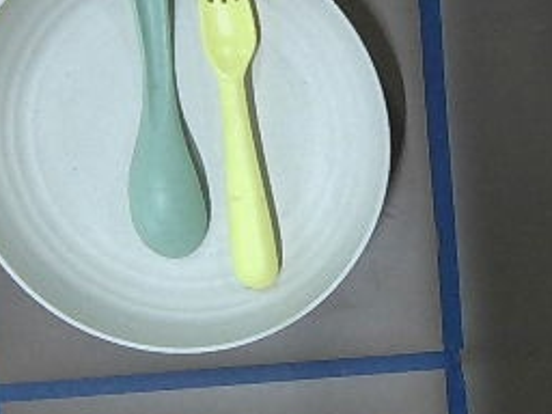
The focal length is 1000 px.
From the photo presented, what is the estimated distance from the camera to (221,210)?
503 millimetres

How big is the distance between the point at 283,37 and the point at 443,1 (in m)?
0.08

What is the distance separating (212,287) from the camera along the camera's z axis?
1.678 feet

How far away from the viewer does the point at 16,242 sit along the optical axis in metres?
0.51

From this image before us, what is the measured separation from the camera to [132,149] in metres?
0.50

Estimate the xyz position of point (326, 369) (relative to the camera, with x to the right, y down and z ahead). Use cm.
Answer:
(2.6, 8.3, 51.7)

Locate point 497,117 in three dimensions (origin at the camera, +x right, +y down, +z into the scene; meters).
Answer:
(0.106, -0.043, 0.470)

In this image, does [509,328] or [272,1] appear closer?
[272,1]

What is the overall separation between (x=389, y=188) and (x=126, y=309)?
145 millimetres

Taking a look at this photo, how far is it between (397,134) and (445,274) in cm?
7.5

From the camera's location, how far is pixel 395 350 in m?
0.51

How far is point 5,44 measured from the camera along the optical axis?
480 mm

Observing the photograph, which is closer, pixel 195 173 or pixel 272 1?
pixel 272 1

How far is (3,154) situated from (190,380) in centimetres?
14.6

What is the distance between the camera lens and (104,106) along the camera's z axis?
0.49 meters

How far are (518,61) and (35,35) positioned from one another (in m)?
0.23

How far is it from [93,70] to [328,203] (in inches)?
5.04

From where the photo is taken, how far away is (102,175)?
0.51 m

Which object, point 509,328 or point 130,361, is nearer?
point 509,328

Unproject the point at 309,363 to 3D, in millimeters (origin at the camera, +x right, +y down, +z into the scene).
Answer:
(18, 80, 518)

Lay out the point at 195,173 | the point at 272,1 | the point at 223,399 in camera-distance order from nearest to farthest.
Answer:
the point at 272,1 < the point at 195,173 < the point at 223,399

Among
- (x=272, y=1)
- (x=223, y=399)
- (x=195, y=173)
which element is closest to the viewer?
(x=272, y=1)

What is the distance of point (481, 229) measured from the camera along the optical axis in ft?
1.59
